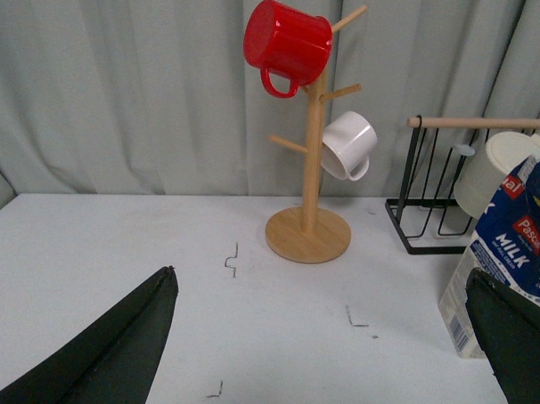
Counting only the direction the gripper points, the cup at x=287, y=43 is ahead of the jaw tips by 29.1 cm.
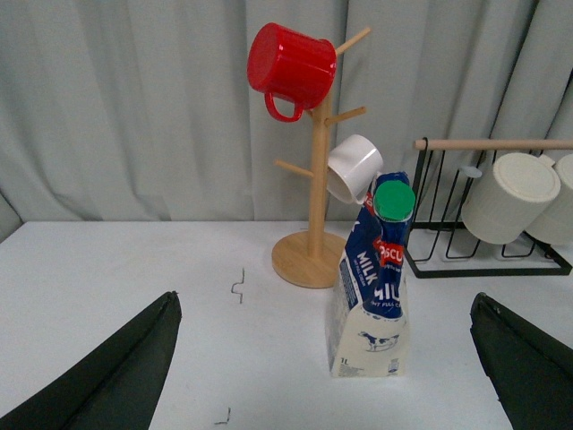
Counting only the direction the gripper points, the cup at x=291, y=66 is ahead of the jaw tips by 29.1 cm.
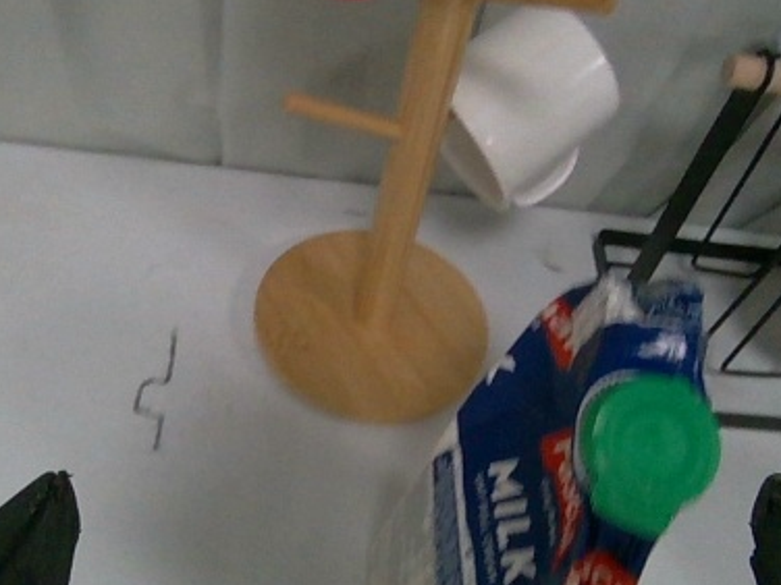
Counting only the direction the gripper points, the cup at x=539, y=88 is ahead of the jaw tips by 25.9 cm.
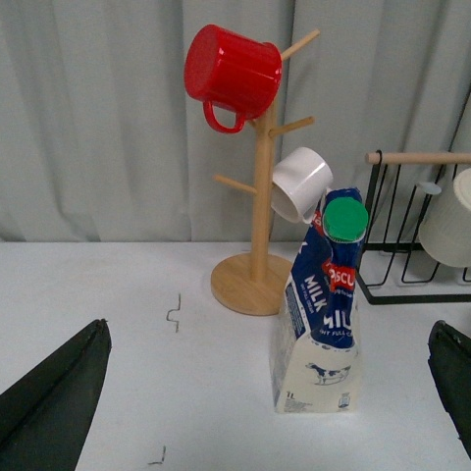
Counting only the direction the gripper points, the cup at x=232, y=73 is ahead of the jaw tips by 29.1 cm.
